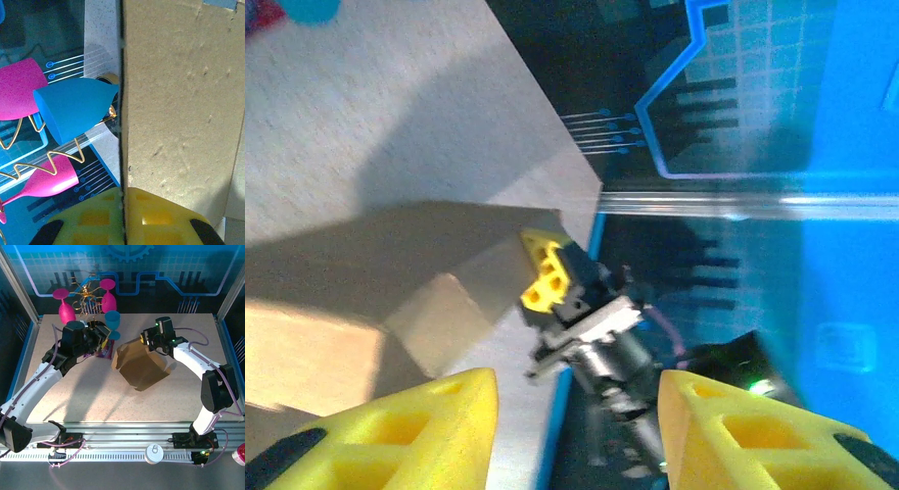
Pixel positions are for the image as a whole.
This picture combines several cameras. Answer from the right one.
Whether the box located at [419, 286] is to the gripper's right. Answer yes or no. No
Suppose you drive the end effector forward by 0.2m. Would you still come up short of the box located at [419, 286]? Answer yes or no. No
